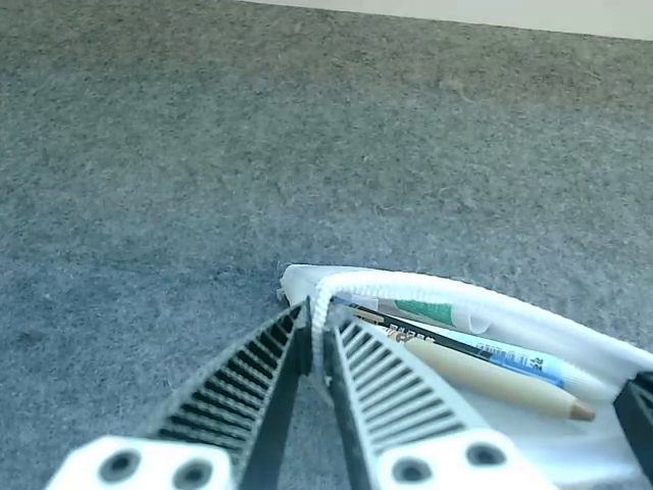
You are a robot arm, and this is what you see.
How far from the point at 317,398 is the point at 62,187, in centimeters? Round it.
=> about 25 centimeters
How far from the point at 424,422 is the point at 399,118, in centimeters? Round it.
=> about 34 centimeters
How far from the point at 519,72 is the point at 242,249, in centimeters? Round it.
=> about 31 centimeters
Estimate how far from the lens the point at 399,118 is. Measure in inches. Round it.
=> about 16 inches
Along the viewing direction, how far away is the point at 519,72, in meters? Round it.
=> about 0.43 meters
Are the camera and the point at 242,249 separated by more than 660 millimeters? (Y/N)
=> N
